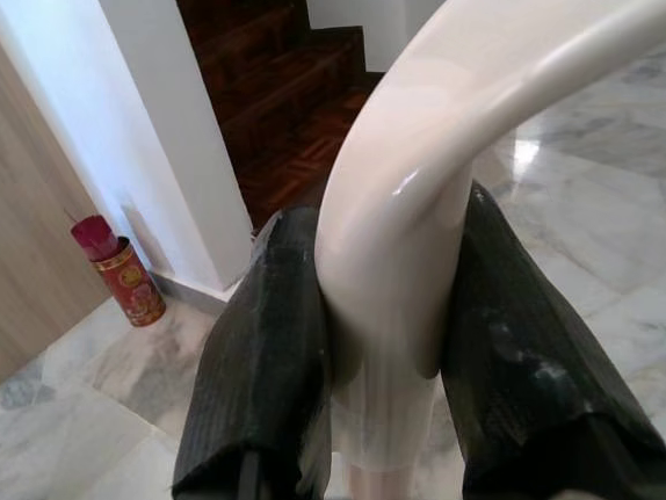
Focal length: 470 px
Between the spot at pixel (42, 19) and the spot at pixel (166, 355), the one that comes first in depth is the spot at pixel (42, 19).
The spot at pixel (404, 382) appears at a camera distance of 3.1 inches.
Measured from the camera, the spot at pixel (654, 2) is 2.7 inches away.
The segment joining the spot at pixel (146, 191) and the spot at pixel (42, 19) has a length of 14.5 inches.
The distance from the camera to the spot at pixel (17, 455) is 38.9 inches.
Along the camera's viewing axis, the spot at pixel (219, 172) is 39.5 inches out.
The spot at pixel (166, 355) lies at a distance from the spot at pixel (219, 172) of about 18.4 inches.
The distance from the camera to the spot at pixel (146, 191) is 39.9 inches.
